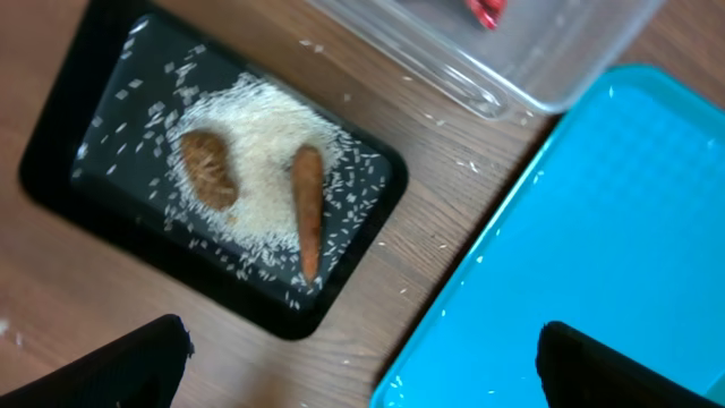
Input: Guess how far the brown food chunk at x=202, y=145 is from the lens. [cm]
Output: around 29.2 cm
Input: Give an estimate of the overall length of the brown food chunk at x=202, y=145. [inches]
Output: around 2.6 in
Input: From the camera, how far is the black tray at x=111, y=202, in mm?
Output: around 327 mm
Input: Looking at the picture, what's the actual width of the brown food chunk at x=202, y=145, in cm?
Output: around 3.1 cm
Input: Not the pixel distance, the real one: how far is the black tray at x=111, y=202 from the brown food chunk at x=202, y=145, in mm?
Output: around 113 mm
